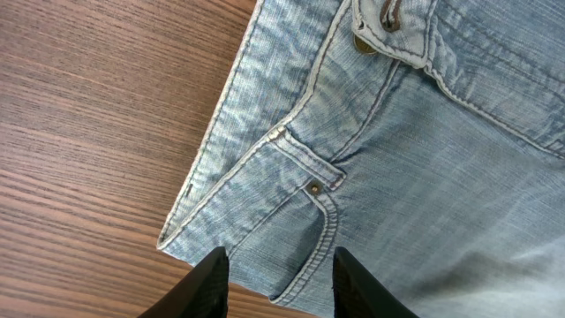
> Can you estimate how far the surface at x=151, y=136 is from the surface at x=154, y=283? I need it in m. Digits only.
0.112
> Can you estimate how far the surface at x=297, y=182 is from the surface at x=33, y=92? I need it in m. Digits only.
0.142
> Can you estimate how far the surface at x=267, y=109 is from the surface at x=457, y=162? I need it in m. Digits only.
0.126
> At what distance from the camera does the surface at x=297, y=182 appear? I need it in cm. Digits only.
16.5
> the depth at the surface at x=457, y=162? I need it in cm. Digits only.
18.1
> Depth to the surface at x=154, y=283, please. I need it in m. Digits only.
0.201
